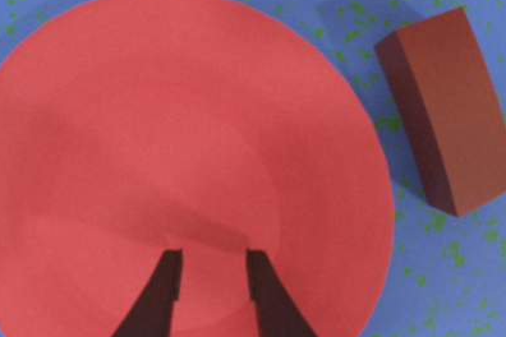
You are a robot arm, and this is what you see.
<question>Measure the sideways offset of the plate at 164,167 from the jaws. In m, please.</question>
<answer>0.016 m to the left.</answer>
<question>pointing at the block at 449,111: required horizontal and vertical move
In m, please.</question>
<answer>0.067 m to the right, then 0.047 m up.</answer>
